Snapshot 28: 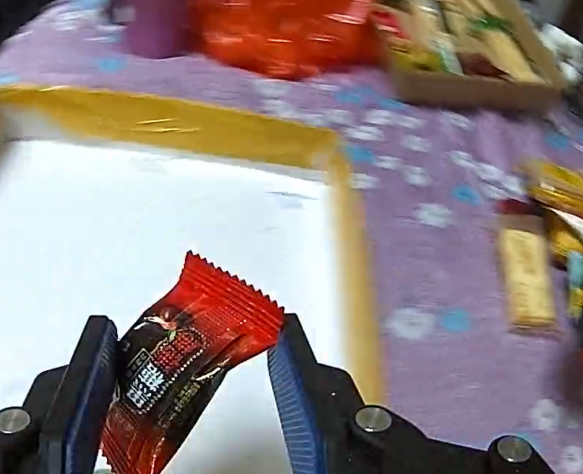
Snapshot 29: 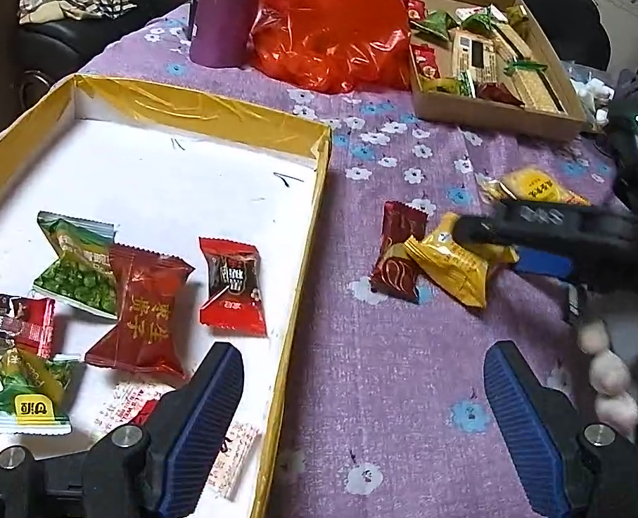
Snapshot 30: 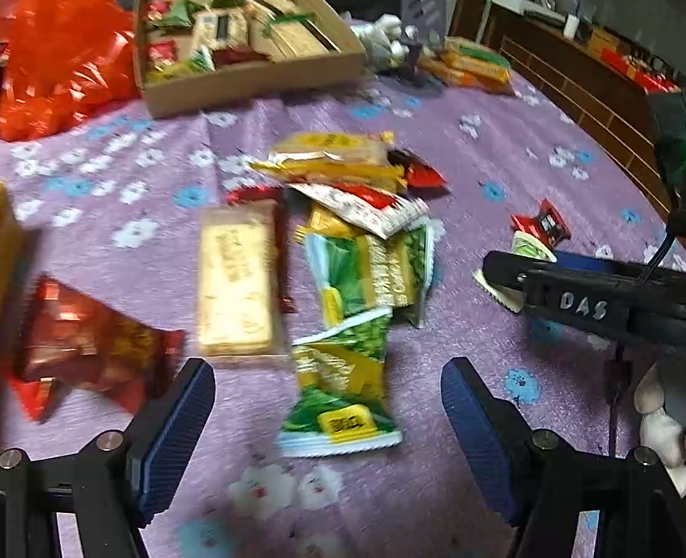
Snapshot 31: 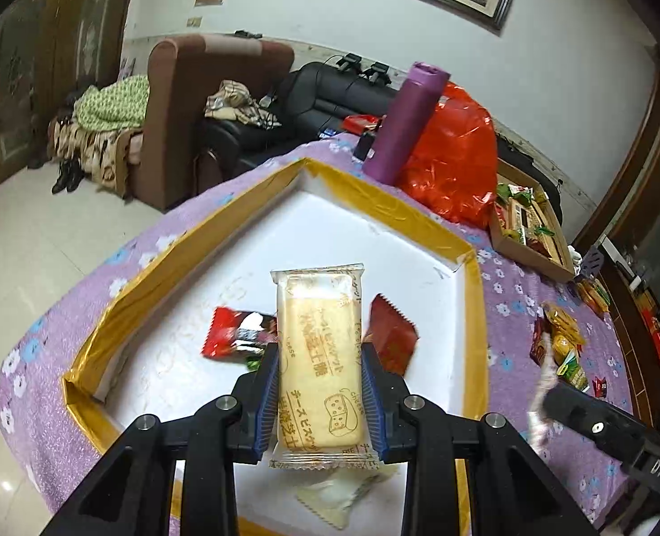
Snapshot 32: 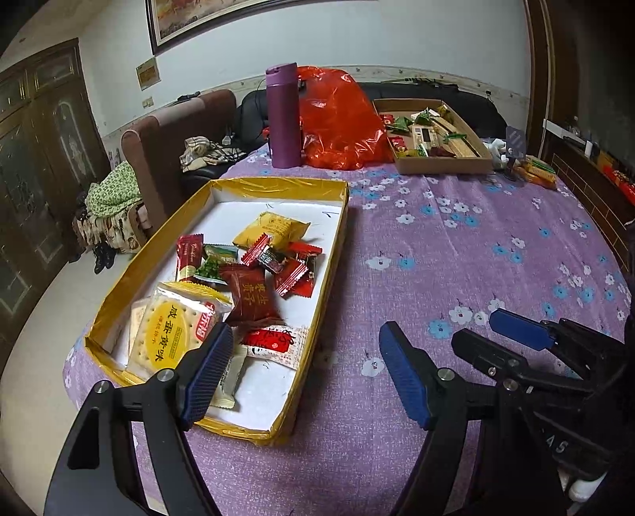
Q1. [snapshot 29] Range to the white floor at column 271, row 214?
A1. about 29.1 cm

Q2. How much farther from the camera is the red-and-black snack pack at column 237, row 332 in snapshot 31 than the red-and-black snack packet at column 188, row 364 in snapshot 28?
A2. 4.7 cm

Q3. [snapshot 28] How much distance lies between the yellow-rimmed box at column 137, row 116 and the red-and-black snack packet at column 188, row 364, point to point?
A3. about 21.1 cm

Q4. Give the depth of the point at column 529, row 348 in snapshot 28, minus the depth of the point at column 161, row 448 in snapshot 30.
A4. 20.2 cm

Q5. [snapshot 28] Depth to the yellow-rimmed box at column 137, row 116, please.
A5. about 28.1 cm

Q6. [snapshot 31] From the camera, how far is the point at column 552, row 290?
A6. about 38.6 cm

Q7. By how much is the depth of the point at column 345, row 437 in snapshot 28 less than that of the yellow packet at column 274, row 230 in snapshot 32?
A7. 18.3 cm

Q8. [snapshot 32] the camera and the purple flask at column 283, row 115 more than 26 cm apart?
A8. yep

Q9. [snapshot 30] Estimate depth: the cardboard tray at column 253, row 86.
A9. about 28.2 cm

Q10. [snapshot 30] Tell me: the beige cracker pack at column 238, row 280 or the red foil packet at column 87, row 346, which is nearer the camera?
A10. the red foil packet

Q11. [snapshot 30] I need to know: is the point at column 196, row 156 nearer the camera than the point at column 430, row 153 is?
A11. yep

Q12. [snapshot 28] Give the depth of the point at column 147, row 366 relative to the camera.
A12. about 11.3 cm

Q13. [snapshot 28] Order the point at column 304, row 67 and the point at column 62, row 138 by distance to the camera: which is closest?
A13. the point at column 62, row 138

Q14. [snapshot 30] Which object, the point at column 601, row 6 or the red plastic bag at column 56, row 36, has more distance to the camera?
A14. the point at column 601, row 6

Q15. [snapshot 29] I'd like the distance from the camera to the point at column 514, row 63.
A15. about 45.2 cm

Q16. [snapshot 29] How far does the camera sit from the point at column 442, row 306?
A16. about 27.2 cm

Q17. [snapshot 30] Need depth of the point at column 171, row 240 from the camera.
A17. about 19.7 cm

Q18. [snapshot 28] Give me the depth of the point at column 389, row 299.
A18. about 27.6 cm

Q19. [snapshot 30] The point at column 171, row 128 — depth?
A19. about 26.5 cm

